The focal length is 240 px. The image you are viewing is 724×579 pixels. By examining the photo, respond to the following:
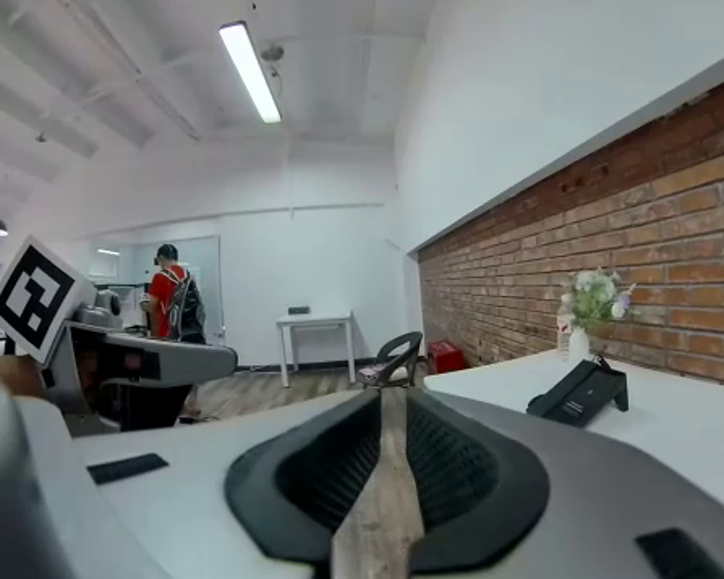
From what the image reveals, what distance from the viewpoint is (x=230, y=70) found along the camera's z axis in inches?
74.40

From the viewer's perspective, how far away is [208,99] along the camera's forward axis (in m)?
2.295

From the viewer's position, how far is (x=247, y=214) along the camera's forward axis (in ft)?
10.567

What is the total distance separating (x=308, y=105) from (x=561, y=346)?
343.2 cm

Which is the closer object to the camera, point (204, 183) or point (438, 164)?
point (438, 164)

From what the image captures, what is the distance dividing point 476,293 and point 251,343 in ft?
9.516

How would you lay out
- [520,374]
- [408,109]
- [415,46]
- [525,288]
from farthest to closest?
1. [408,109]
2. [415,46]
3. [525,288]
4. [520,374]

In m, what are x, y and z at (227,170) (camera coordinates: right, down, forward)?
(-2.039, -1.727, 3.211)

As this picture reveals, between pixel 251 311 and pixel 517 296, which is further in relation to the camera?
pixel 251 311

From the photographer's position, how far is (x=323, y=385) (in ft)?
8.764

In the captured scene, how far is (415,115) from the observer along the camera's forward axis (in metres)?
2.044

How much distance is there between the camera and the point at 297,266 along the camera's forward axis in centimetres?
321.6

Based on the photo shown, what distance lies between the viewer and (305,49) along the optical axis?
5.495 feet

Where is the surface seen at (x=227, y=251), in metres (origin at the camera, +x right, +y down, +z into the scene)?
(-1.890, -0.507, 3.226)

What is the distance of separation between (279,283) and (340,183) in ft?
5.269

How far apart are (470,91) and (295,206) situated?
266.4cm

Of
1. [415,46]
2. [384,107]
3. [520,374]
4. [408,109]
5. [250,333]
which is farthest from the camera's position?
[250,333]

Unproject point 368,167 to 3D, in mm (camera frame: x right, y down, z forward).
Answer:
(69, -1729, 3218)

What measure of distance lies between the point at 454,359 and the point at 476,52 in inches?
76.63

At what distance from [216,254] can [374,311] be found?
2.364 metres

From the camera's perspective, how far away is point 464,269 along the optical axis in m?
1.742

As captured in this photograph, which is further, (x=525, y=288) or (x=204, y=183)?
(x=204, y=183)

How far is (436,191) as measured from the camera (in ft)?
5.793
